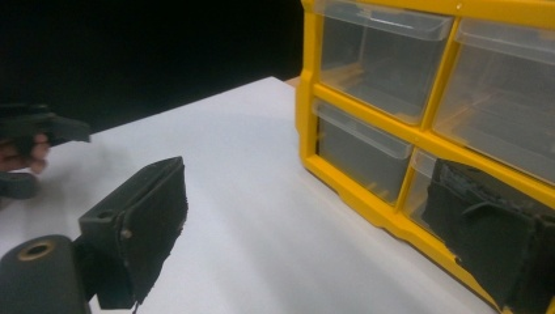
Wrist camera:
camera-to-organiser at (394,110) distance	234 mm
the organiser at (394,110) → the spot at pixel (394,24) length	68 mm
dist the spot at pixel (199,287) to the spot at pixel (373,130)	209 mm
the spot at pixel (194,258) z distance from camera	277 mm
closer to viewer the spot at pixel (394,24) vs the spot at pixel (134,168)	The spot at pixel (394,24)
